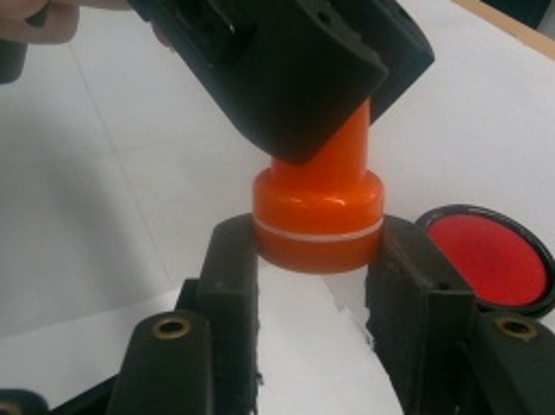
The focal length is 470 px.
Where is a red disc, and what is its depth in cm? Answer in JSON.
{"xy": [495, 259], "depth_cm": 21.3}
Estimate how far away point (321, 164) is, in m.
0.077
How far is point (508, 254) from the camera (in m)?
0.216
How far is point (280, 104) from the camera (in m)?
0.077
